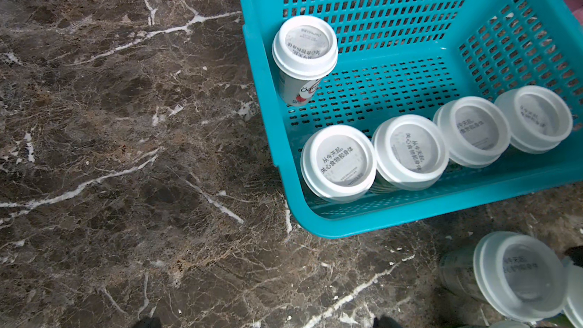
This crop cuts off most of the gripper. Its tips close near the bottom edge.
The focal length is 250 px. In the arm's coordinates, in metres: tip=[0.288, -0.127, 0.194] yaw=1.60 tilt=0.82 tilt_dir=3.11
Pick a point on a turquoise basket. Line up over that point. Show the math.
Turquoise basket: pixel (398, 218)
Going straight down, the gripper lands at: (256, 299)
Error right in the image ≈ 0.107 m
Error up in the image ≈ 0.059 m
Image right, in the arm's axes = (cos(yaw), sin(yaw)) = (cos(1.60), sin(1.60)) = (-0.029, 1.000)
Image up, in the arm's axes = (-sin(yaw), cos(yaw)) = (-1.000, -0.029)
Move = error right × image right + error up × image up = 0.107 × (-0.029, 1.000) + 0.059 × (-1.000, -0.029) = (-0.062, 0.105) m
Goal = tip + move = (0.288, -0.127) + (-0.062, 0.105) = (0.226, -0.022) m
Length of the move = √((-0.062)² + 0.105²) = 0.122 m
Lined up already (within 0.02 m)? 0.122 ≥ 0.02, so no
